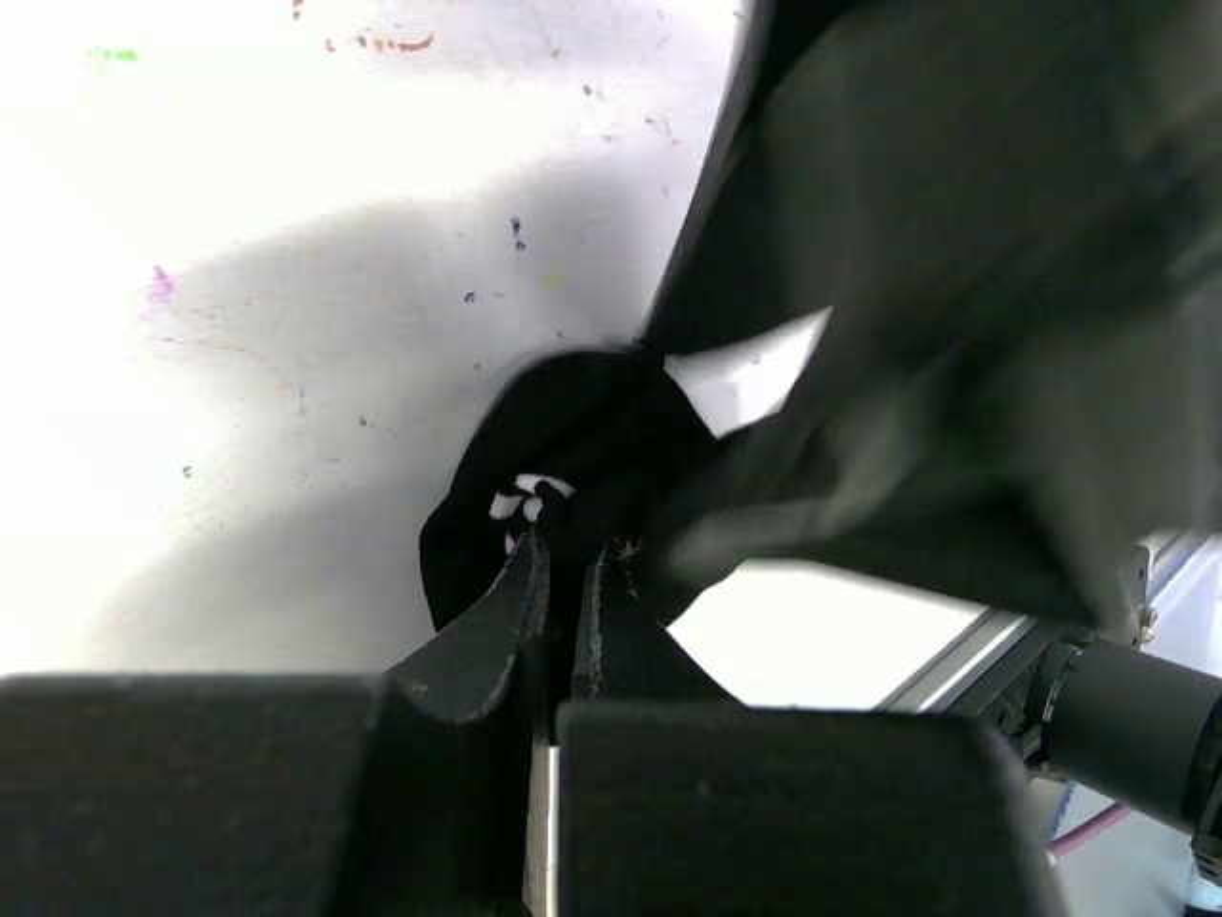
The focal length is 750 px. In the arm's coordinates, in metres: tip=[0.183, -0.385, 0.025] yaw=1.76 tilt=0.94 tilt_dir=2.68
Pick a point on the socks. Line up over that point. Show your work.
Socks: pixel (558, 436)
Where the gripper would land: (535, 534)
Offset right in the image ≈ 0.000 m
Offset up in the image ≈ 0.022 m
Image right, in the arm's axes = (cos(yaw), sin(yaw)) = (cos(1.76), sin(1.76)) = (-0.188, 0.982)
Image up, in the arm's axes = (-sin(yaw), cos(yaw)) = (-0.982, -0.188)
Move = offset right × image right + offset up × image up = 0.000 × (-0.188, 0.982) + 0.022 × (-0.982, -0.188) = (-0.022, -0.004) m
Target = tip + move = (0.183, -0.385) + (-0.022, -0.004) = (0.161, -0.389) m
Length of the move = √((-0.022)² + (-0.004)²) = 0.022 m
Lined up to begin with (within 0.02 m)? 0.022 ≥ 0.02, so no
